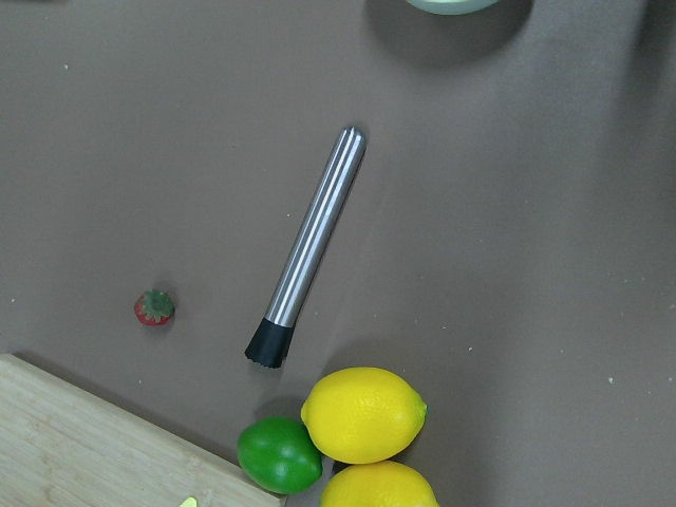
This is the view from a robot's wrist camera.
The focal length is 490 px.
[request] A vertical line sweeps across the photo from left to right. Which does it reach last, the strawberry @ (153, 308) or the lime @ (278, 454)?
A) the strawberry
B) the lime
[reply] B) the lime
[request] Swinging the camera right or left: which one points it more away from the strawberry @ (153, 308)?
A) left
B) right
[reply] B) right
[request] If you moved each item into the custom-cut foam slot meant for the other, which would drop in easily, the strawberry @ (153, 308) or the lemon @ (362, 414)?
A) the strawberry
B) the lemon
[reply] A) the strawberry
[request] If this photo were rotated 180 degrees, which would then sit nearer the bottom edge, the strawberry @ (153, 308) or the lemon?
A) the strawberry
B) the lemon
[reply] A) the strawberry
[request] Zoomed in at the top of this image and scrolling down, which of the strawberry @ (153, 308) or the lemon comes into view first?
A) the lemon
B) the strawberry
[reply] B) the strawberry
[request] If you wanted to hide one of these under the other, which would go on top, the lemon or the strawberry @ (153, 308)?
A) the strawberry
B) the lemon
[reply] B) the lemon
